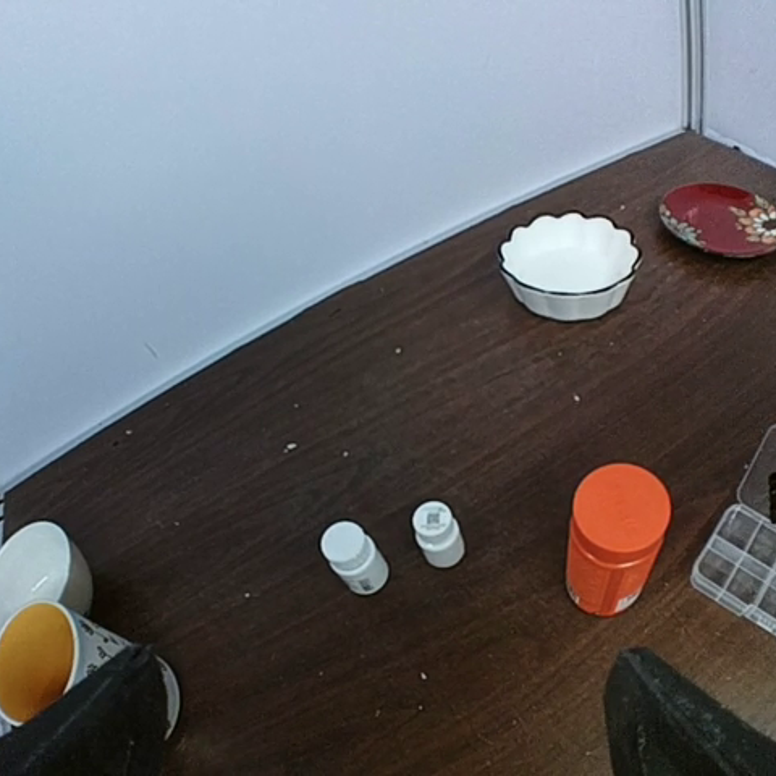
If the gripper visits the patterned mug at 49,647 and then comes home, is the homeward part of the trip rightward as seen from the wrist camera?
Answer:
Yes
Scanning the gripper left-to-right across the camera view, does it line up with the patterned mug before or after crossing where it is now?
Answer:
Before
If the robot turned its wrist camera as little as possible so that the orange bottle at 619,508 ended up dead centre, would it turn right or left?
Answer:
Right
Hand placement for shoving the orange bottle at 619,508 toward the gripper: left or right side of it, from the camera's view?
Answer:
Right
